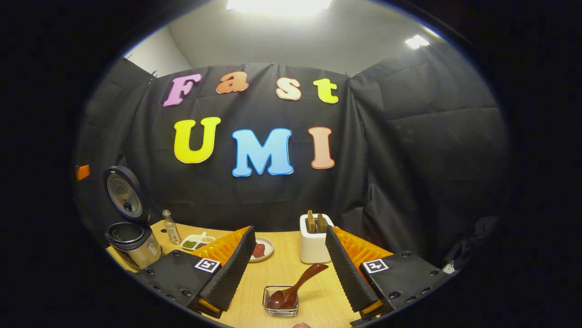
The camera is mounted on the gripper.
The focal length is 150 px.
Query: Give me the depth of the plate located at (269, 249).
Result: The picture puts the plate located at (269, 249) at a depth of 20.2 in.
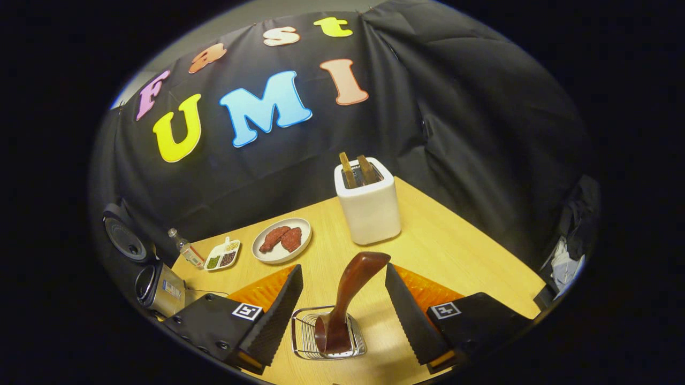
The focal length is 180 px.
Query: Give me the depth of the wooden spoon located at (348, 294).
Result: The picture puts the wooden spoon located at (348, 294) at a depth of 5.0 in.
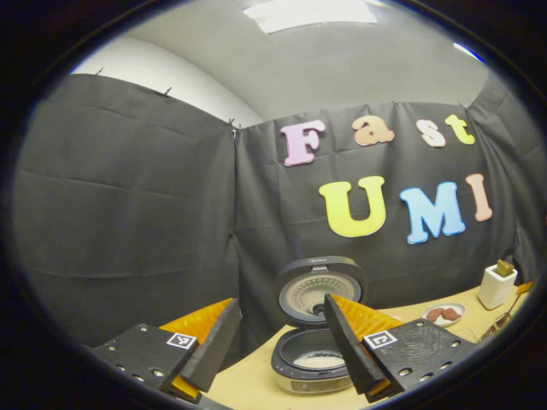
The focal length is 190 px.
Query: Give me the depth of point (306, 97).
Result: The picture puts point (306, 97) at a depth of 94.7 in.
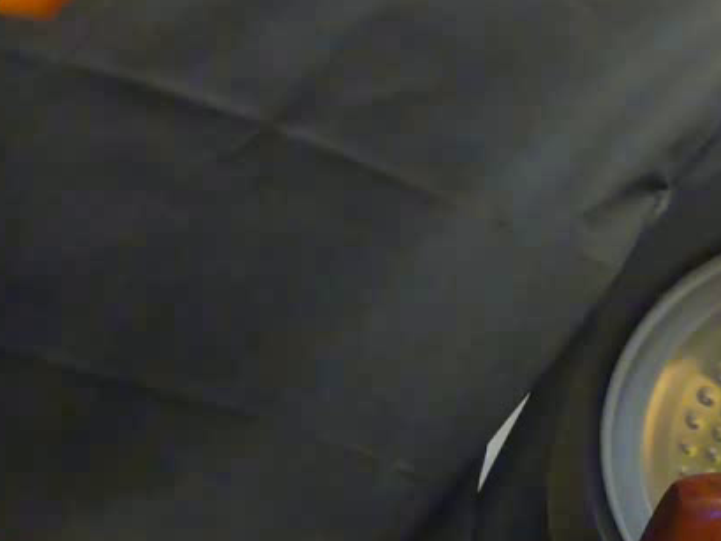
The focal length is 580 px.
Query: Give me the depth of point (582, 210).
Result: The picture puts point (582, 210) at a depth of 31.8 in.
